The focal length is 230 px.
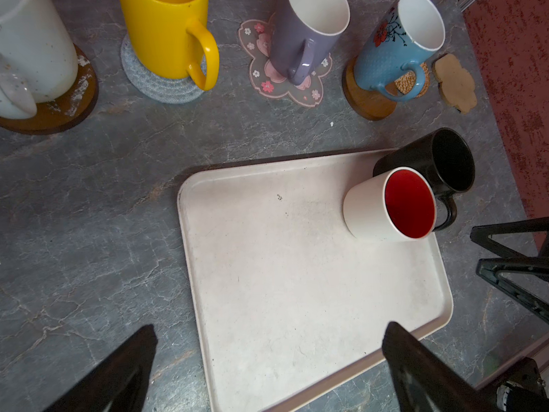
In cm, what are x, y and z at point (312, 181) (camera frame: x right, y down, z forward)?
(5.5, -3.3, 33.5)

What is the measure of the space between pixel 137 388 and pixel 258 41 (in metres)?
0.394

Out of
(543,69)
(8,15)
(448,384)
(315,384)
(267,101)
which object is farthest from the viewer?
(543,69)

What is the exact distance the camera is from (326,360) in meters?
0.297

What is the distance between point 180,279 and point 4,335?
14.9 cm

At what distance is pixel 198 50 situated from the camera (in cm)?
25.1

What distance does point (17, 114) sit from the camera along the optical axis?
0.568ft

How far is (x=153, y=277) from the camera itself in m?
0.247

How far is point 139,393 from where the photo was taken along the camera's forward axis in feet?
0.272

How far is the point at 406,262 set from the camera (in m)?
0.371

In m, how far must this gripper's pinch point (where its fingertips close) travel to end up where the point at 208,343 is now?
0.194

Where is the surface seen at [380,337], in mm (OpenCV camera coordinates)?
(149, 173, 331)

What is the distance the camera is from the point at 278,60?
327 millimetres

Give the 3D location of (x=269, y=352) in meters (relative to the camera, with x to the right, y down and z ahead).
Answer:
(-0.006, 0.161, 0.274)

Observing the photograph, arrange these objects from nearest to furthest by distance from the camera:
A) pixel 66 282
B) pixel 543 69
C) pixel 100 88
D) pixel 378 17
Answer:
pixel 66 282 → pixel 100 88 → pixel 378 17 → pixel 543 69

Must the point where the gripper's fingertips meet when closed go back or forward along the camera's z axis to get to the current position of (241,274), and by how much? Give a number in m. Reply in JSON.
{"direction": "forward", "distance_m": 0.182}

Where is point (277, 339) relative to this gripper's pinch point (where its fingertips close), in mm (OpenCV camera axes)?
(5, 100, 184)

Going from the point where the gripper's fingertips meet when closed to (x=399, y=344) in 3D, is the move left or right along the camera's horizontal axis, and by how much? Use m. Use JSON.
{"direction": "right", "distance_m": 0.047}

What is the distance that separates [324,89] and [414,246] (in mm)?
280

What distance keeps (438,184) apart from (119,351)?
34.2 cm

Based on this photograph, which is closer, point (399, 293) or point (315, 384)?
point (315, 384)

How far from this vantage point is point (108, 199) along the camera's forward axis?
24.5 cm

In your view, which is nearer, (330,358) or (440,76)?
(330,358)

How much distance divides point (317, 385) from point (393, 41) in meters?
0.418

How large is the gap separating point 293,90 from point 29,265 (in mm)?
365

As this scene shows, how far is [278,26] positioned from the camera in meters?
0.296

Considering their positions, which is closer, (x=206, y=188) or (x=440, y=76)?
(x=206, y=188)
